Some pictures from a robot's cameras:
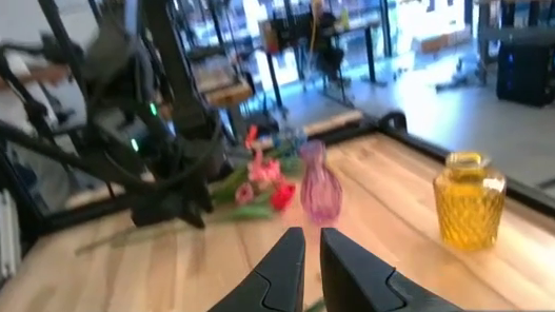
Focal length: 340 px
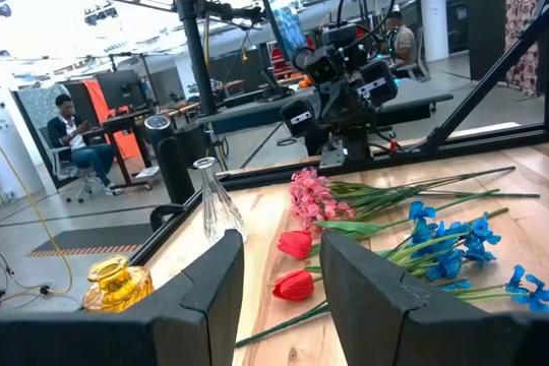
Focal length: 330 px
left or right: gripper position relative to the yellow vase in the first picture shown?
left
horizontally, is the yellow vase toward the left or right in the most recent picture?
left
